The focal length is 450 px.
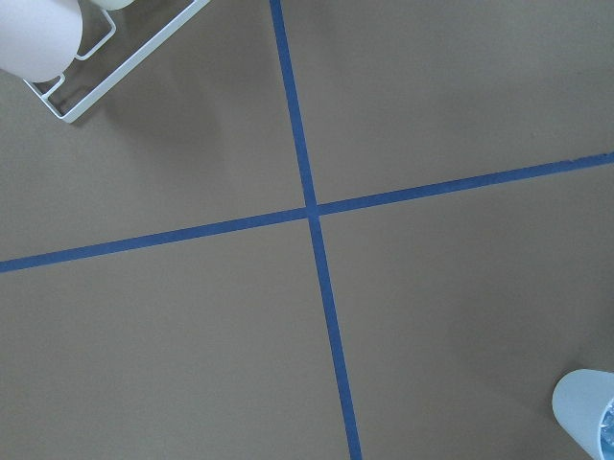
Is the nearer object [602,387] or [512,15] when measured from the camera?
[602,387]

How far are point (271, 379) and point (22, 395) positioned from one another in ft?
0.73

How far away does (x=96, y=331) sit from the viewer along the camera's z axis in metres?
0.40

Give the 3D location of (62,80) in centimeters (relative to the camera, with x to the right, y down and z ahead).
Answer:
(-22.2, -13.8, 40.4)

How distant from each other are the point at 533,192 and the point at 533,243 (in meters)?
0.05

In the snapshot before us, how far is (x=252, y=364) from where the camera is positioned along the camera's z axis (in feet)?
1.29

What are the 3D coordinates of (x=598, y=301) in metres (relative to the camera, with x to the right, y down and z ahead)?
(0.253, 0.060, 0.387)

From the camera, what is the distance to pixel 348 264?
0.39 meters

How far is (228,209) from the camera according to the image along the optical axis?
40.0 centimetres

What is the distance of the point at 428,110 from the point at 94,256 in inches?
12.87

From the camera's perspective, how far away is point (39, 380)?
0.40 metres

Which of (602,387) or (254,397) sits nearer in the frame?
(602,387)

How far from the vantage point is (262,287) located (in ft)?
1.30

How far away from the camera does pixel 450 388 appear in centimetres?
38.7

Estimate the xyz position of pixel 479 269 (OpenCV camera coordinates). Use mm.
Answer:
(150, 33, 391)

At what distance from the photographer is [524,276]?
39.0cm

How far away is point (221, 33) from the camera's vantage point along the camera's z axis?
1.341ft

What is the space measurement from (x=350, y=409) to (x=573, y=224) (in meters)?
0.25

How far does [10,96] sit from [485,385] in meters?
0.50

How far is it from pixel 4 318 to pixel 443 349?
0.39 metres
